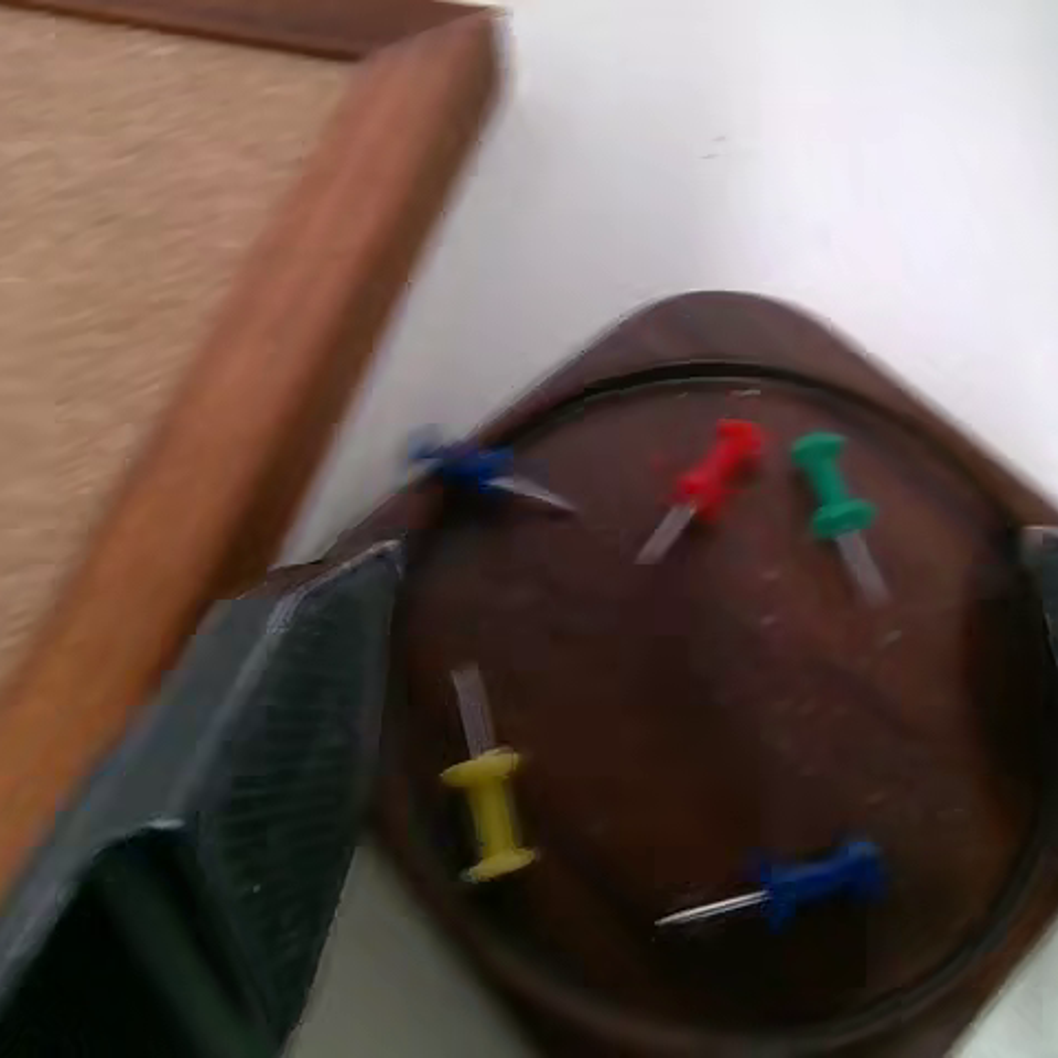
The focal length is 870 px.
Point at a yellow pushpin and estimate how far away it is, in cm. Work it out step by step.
Location: (483, 776)
Edges: (459, 671), (504, 873)
Size in the image = √((504 - 459)² + (873 - 671)²) = 207 px
Real size ≈ 2.5 cm
Depth = focal length × real size / size in the image = 870 × 2.5 / 207 = 10.5 cm
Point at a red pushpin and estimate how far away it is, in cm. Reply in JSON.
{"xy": [704, 486], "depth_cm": 12.3}
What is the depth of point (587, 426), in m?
0.124
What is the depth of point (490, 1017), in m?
0.098
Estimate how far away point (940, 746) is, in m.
0.102
